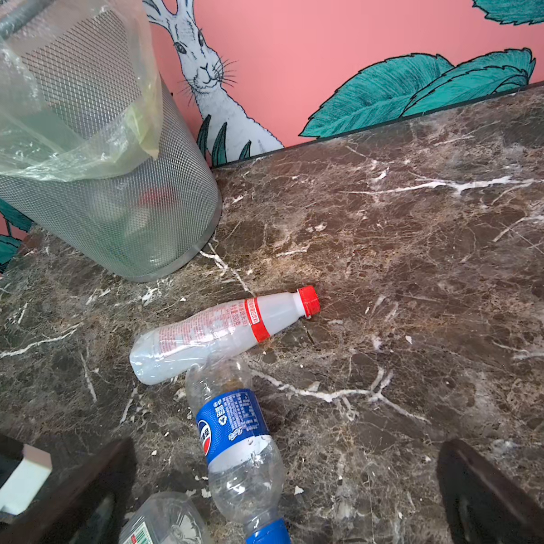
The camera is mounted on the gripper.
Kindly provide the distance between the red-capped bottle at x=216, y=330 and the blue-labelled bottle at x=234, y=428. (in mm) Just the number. 94
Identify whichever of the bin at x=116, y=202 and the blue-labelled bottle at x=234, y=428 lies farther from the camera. bin
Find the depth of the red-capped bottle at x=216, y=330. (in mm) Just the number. 312
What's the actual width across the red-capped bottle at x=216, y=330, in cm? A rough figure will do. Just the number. 5
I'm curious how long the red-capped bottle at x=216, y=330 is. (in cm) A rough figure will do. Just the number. 20
